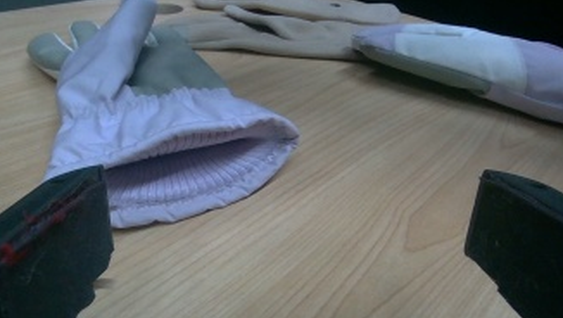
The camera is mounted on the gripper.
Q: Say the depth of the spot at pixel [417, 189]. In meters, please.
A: Roughly 0.209 meters
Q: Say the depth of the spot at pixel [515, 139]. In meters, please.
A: Roughly 0.264 meters
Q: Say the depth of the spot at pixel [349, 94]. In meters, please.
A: Roughly 0.298 meters
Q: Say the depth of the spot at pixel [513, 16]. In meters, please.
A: Roughly 0.533 meters
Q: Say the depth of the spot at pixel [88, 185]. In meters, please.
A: Roughly 0.073 meters
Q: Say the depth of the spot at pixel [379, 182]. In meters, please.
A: Roughly 0.211 meters
